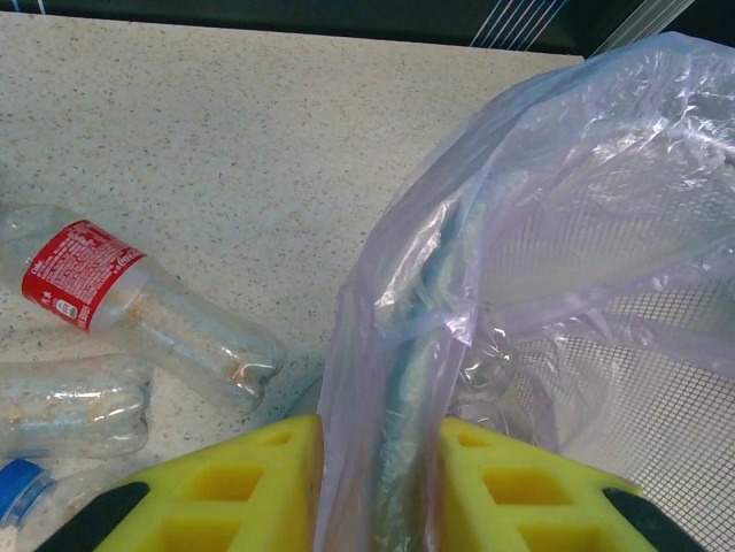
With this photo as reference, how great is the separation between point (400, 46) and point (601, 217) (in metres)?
0.470

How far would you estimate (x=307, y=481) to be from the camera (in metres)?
0.076

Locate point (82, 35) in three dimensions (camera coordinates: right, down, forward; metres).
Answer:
(-0.256, -0.215, 0.396)

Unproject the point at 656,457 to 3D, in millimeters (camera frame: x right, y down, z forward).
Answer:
(145, 91, 221)

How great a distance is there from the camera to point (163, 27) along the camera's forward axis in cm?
43.3

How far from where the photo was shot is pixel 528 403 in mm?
238

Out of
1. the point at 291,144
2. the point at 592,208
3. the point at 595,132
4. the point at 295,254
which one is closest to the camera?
the point at 595,132

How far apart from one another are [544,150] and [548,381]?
6.47 inches

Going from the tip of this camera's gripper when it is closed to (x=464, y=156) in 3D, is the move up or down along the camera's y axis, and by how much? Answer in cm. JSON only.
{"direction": "up", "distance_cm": 6.0}

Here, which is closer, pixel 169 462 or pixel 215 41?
pixel 169 462

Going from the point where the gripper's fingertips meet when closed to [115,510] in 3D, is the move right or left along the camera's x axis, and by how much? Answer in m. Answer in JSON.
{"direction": "left", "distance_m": 0.034}

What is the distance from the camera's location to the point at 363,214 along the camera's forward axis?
1.437 ft

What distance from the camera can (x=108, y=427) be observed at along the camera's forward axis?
287 mm

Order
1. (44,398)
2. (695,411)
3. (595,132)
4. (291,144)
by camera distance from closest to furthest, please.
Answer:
(595,132), (695,411), (44,398), (291,144)

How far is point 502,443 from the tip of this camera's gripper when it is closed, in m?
0.028

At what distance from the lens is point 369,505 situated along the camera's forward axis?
3.03 inches

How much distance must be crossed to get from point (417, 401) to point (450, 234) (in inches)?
1.26

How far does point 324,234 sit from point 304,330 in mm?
95

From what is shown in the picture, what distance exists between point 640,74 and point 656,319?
13.7cm

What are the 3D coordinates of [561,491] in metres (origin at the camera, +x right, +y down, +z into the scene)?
(0.027, 0.031, 0.063)

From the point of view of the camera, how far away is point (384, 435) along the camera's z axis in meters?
0.079

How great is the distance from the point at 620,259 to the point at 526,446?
15.1cm

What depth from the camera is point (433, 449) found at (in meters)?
0.079

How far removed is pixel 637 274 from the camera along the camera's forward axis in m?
0.202

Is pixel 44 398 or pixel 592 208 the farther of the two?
pixel 44 398

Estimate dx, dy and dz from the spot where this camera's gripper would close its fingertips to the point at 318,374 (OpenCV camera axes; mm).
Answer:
(-41, 46, 268)
